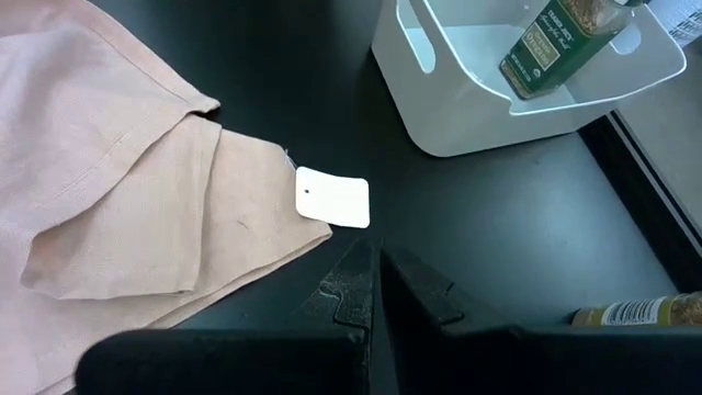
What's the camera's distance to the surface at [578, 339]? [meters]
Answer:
0.035 m.
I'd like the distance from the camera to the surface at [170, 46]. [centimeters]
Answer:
I'd say 24.5 cm.
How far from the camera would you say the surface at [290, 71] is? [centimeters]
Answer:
Its depth is about 26.2 cm.
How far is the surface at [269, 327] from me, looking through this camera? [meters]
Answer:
0.189 m, roughly.
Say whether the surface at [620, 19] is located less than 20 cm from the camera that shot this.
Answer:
no
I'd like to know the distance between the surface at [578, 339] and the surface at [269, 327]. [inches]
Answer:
About 6.9 in.
